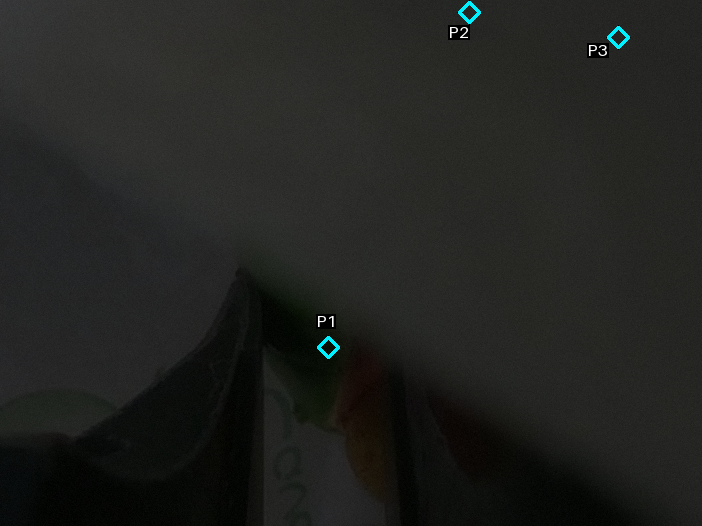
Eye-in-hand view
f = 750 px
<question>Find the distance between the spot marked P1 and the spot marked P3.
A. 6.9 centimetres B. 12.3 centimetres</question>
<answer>B</answer>
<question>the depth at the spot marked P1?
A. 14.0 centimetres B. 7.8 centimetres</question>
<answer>A</answer>
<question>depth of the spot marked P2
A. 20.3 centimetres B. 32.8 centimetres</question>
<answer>A</answer>
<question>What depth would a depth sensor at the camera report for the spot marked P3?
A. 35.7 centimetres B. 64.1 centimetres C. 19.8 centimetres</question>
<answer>C</answer>
